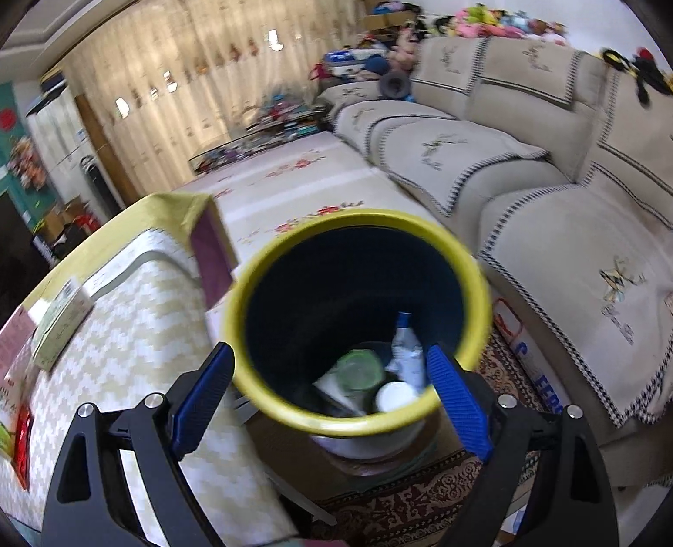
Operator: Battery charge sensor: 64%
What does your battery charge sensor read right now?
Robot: My battery charge sensor reads 64%.
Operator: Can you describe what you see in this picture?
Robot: A two-fingered gripper is facing a round, dark-lined bin holding a few discarded items, in a living room with a sofa, cloth-covered tables and curtains.
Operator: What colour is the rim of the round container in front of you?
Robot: Yellow
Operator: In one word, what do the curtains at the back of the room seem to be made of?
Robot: Fabric
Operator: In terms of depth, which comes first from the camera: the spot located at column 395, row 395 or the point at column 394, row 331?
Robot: That would be the spot located at column 395, row 395.
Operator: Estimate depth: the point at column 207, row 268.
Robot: Maybe 53.4 centimeters.
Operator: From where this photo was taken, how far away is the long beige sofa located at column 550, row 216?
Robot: That's 52.7 centimeters.
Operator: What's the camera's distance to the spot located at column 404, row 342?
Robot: Its depth is about 35.3 centimeters.
